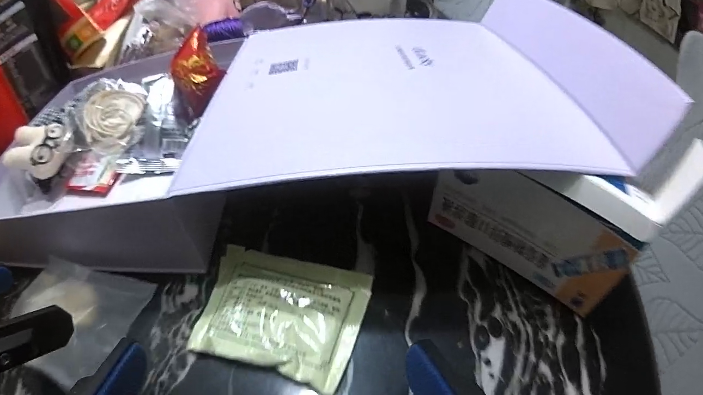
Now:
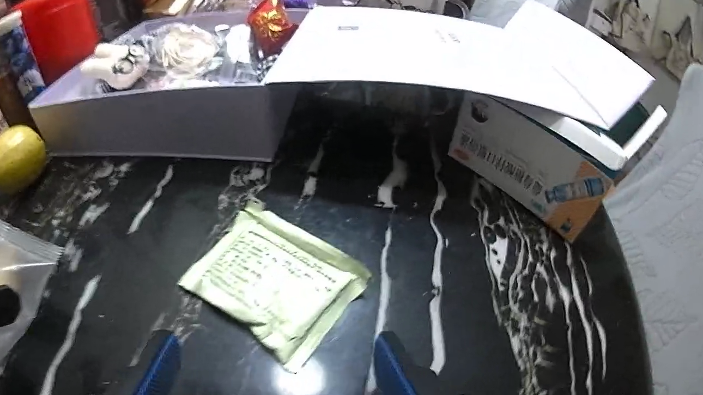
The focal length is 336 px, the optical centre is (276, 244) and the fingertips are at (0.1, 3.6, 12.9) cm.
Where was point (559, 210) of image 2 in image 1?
[570, 283]
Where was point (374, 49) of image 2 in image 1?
[320, 94]
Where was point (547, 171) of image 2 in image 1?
[557, 243]
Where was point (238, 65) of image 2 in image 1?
[163, 132]
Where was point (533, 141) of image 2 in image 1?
[538, 206]
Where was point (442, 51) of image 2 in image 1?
[409, 81]
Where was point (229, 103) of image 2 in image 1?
[142, 214]
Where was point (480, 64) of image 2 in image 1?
[465, 101]
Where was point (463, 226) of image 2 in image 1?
[448, 333]
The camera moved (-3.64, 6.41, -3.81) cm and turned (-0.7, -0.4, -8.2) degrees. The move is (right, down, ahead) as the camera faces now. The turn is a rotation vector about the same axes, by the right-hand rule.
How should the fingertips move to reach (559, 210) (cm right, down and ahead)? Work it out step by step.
Match in image 1: (570, 283)
Lens distortion: too large to triangulate
Estimated depth ~ 16.3 cm
Right of the camera ~ 18.7 cm
Down from the camera ~ -2.3 cm
Offset = (right, down, depth) - fingertips = (18.7, -2.3, 16.3) - (0.1, 3.6, 12.9) = (18.6, -5.9, 3.4) cm
If I closed now, would that point be between the fingertips? no
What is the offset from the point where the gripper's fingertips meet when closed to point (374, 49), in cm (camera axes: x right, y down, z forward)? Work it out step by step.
Match in image 1: (320, 94)
Lens distortion: too large to triangulate
Estimated depth ~ 19.5 cm
Right of the camera ~ 6.7 cm
Down from the camera ~ -13.4 cm
Offset = (right, down, depth) - fingertips = (6.7, -13.4, 19.5) - (0.1, 3.6, 12.9) = (6.6, -17.0, 6.6) cm
If I closed now, would that point be between the fingertips? no
